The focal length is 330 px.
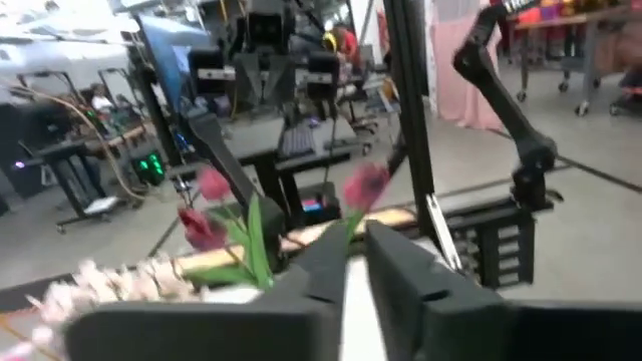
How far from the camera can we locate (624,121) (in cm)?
296.8

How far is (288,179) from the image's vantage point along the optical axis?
1417 mm

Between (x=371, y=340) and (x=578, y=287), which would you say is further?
(x=578, y=287)

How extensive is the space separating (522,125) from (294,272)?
75.8cm

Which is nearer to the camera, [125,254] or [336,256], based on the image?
[336,256]

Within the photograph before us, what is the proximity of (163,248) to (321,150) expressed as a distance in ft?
7.633

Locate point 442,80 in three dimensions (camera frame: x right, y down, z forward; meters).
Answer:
(1.587, -1.374, 4.307)

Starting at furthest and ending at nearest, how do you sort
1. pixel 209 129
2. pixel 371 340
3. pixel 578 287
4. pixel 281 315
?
pixel 578 287 > pixel 209 129 > pixel 371 340 > pixel 281 315

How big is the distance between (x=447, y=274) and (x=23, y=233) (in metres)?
5.841

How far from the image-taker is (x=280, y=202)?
56.08 inches

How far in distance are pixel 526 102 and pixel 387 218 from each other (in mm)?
4319

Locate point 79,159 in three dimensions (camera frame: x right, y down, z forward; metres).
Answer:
(-3.153, -0.310, 4.157)

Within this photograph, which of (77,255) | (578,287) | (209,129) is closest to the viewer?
(209,129)

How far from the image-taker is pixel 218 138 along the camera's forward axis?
0.700 metres

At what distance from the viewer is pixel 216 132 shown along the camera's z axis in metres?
0.700

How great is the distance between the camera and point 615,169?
227.3 cm

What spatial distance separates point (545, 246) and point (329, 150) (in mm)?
1332

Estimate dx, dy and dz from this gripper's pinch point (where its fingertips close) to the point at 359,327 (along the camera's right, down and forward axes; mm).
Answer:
(51, 224, 439)

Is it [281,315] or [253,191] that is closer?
[281,315]

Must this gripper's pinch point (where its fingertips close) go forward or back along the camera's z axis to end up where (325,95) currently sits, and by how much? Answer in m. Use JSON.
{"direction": "forward", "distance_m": 0.323}

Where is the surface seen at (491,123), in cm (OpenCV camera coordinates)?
(195.9, -70.3, 378.3)

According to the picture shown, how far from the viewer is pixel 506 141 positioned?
333.1cm

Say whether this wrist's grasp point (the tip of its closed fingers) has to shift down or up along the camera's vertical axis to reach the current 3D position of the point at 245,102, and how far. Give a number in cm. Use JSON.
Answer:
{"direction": "up", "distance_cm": 11.9}

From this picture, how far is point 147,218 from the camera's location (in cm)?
375.0

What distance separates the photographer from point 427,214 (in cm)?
70.3

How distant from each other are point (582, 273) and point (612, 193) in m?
0.888

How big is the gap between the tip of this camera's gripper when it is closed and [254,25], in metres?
0.367
